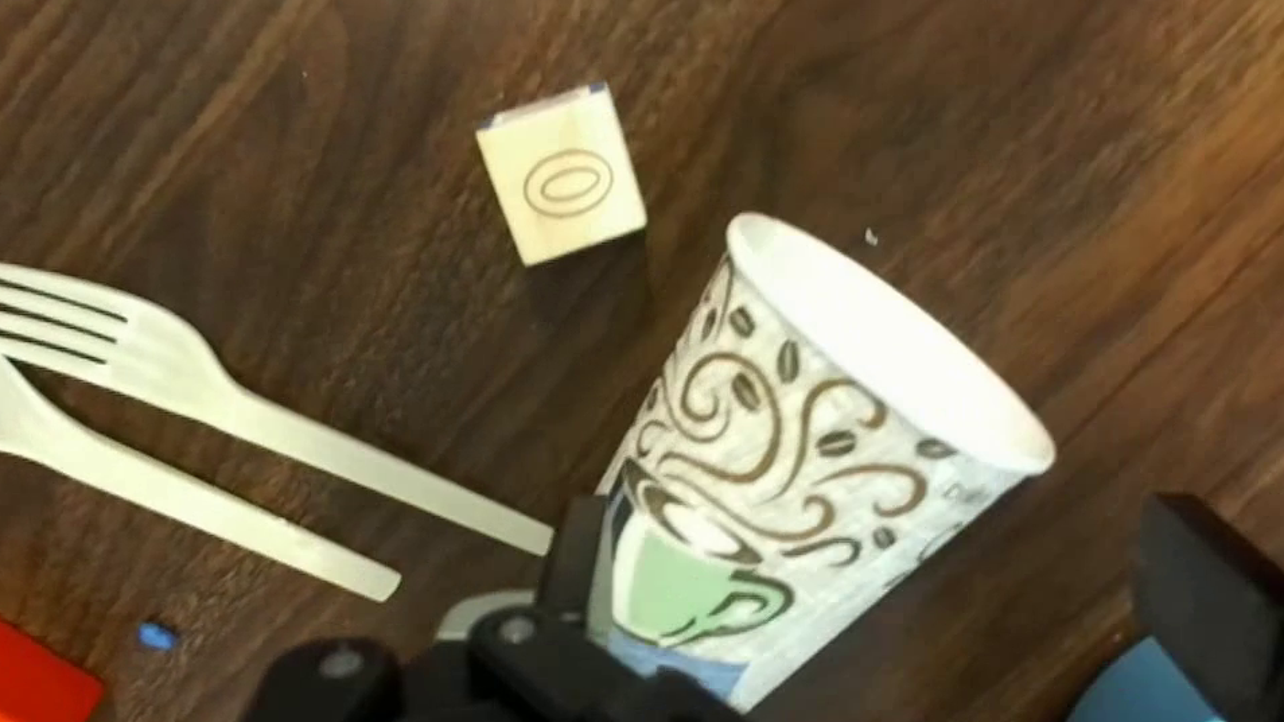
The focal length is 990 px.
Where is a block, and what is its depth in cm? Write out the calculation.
Position in the image: (553, 143)
Edge pixels: (539, 102), (586, 245)
Size in pixels = sqrt((586 - 539)**2 + (245 - 102)**2) = 151 px
Real size ~ 3.2 cm
Depth = focal length * real size / size in pixels = 990 * 3.2 / 151 = 21.0 cm
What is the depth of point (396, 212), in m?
0.238
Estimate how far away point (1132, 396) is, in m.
0.290
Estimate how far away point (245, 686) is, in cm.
28.4
